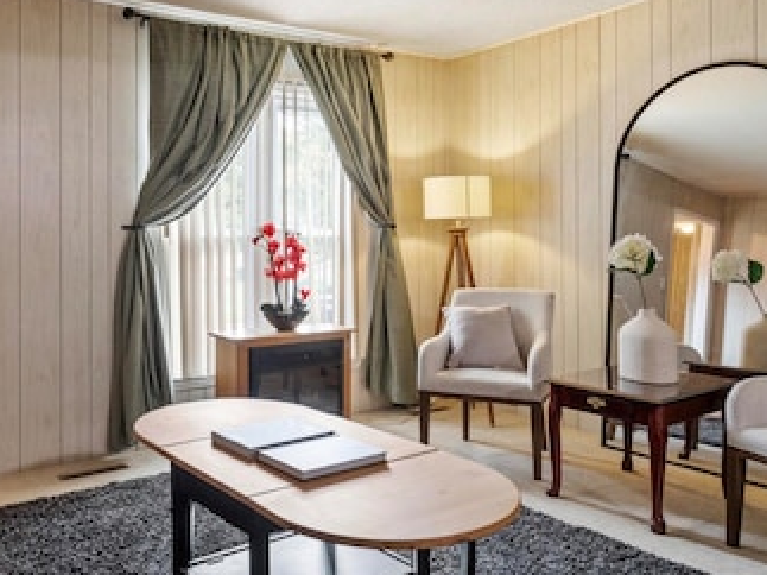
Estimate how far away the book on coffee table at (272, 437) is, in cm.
229.3
